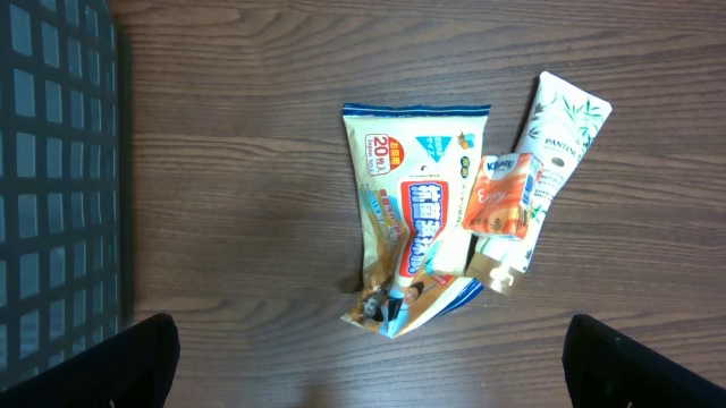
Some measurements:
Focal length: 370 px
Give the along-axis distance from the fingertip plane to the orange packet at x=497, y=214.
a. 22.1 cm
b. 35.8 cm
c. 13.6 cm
a.
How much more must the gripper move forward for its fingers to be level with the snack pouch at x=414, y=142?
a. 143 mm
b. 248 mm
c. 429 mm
b.
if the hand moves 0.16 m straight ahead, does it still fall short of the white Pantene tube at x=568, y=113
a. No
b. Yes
b.
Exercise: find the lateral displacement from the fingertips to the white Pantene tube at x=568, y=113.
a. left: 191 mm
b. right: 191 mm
b.
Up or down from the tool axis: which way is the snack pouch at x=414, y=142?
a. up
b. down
b.
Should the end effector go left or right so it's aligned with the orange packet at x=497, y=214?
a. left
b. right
b.
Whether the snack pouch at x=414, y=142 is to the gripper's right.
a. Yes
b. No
a.
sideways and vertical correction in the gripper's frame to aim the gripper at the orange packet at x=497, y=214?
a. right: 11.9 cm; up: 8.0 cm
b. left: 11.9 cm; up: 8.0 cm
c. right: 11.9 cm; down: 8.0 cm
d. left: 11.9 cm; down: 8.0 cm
c.
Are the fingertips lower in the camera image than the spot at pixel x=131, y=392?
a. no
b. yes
a.
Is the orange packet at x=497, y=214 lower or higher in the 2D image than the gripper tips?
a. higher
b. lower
a.
